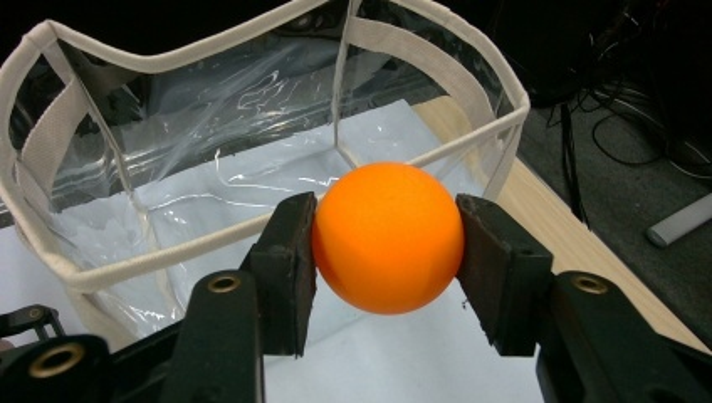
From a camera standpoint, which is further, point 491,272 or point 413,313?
point 413,313

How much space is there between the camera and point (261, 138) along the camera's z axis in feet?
1.379

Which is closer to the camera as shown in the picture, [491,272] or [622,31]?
[491,272]

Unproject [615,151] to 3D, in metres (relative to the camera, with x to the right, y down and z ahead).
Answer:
(0.999, -0.188, 1.392)

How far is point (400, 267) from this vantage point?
7.8cm

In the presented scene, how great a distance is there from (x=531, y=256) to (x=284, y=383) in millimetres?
290

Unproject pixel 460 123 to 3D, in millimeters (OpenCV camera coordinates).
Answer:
(149, -109, 515)

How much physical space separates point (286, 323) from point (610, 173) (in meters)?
1.579

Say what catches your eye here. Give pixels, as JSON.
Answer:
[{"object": "orange ball", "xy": [387, 235]}]

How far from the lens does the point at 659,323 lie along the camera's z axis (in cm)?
37.9

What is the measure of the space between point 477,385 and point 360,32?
1.043 feet

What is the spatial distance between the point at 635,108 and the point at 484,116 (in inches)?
66.95

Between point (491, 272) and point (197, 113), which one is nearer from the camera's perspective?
point (491, 272)

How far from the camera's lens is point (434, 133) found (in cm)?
49.3

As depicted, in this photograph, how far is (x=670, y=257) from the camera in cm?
115.0

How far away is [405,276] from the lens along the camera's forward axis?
7.8 centimetres

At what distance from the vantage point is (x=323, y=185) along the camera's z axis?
1.369 feet

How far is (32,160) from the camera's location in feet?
0.674
